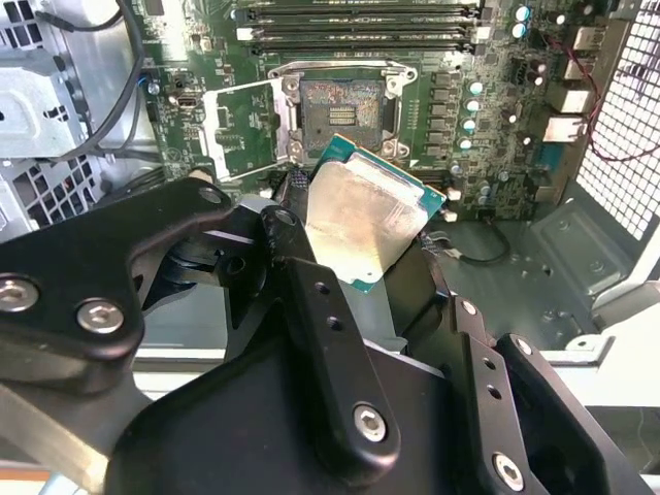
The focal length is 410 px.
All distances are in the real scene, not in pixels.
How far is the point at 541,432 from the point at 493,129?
0.256 m

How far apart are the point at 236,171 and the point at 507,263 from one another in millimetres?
220

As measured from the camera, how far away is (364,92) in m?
0.285

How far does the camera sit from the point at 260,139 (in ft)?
1.019

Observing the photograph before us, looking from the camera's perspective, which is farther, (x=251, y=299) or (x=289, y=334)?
(x=251, y=299)

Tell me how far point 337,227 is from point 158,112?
0.221 meters

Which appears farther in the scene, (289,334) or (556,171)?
(556,171)

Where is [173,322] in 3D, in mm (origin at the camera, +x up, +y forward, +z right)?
(-47, 251, -95)

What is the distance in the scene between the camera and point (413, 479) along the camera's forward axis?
64 millimetres

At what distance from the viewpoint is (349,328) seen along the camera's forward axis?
7.9cm

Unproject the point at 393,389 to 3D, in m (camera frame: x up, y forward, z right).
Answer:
(-0.028, 0.079, 0.013)

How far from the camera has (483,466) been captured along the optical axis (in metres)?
0.064

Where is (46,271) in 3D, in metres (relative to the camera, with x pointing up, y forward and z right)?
(-0.004, 0.062, -0.043)

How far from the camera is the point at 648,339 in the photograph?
8.61 inches

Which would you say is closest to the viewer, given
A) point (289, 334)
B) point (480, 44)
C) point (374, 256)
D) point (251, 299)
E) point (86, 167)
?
point (289, 334)

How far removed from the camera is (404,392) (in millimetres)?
80

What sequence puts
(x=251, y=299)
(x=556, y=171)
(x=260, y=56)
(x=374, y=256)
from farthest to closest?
(x=556, y=171) → (x=260, y=56) → (x=374, y=256) → (x=251, y=299)

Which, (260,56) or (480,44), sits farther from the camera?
(260,56)

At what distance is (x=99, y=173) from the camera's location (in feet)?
1.128

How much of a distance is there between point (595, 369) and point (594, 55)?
7.67 inches

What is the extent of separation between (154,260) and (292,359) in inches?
1.41

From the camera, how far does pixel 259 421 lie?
0.202 ft

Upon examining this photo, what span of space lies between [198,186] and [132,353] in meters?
0.052
